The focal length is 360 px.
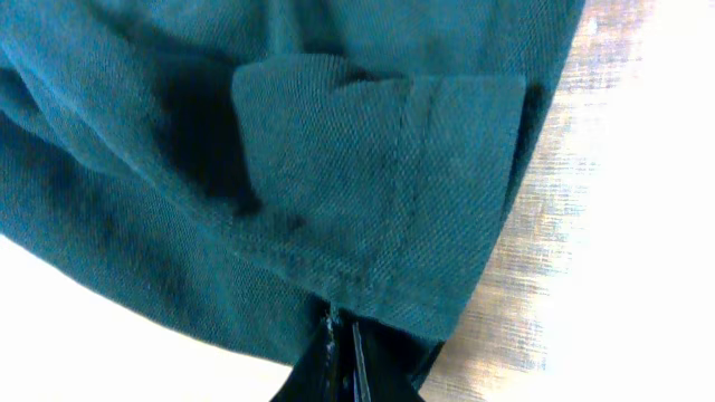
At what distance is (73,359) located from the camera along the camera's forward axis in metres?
0.155

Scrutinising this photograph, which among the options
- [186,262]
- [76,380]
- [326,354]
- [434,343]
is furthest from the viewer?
[76,380]

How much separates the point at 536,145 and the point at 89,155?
0.132 m

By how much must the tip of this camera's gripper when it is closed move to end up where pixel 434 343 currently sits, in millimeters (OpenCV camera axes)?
(20, 1, -3)

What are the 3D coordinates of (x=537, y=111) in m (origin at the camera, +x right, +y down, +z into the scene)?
(0.040, -0.020, 0.079)

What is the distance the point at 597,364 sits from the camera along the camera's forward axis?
0.274 ft

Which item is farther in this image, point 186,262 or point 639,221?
point 186,262

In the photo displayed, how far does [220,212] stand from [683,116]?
0.111 m

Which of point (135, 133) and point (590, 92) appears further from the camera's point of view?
point (135, 133)

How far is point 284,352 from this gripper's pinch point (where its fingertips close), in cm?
2.5

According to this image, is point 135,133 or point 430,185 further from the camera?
point 135,133

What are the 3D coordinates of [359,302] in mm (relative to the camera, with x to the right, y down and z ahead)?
(1, 25, 89)

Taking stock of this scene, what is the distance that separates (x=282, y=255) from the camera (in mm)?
96

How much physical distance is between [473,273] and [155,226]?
3.86 inches

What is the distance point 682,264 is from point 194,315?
0.425ft

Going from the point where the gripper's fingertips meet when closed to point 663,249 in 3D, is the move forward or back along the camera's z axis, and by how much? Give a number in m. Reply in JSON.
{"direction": "back", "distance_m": 0.018}

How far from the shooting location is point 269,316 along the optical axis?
10.5 cm

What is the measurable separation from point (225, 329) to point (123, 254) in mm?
43

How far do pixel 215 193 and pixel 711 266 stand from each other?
118mm

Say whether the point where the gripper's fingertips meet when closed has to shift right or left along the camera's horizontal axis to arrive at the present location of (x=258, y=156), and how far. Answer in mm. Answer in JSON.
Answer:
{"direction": "left", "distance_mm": 26}

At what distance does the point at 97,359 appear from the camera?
149 mm

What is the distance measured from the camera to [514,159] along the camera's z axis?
0.269 ft

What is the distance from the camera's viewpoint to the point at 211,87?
10.4cm

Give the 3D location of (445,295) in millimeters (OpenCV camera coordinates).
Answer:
(21, 22, 84)

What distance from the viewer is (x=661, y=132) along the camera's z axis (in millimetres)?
75

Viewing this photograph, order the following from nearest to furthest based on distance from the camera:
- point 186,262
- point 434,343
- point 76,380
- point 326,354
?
point 326,354 → point 434,343 → point 186,262 → point 76,380

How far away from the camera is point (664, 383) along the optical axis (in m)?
0.079
